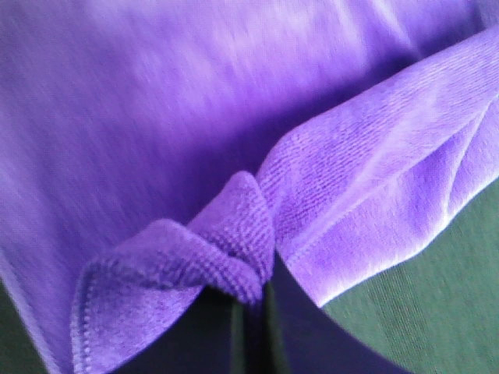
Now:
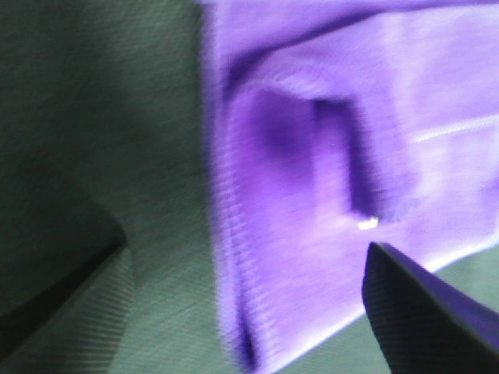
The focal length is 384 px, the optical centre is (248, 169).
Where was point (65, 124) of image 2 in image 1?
out of view
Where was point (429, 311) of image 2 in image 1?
on the gripper
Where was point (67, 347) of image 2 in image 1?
on the gripper
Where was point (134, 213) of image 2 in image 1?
out of view
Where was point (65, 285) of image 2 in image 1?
on the gripper
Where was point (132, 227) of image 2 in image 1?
out of view
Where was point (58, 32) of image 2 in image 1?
out of view
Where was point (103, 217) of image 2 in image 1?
out of view
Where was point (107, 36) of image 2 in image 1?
out of view
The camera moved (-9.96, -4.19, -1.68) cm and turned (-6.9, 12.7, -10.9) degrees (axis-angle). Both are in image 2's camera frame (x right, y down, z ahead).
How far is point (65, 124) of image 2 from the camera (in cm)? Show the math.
In image 1: out of view, so can't triangulate
Depth ~ 10.3 cm
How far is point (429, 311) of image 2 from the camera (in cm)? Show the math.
In image 1: it moves with the camera, so can't triangulate
Depth ~ 8.4 cm
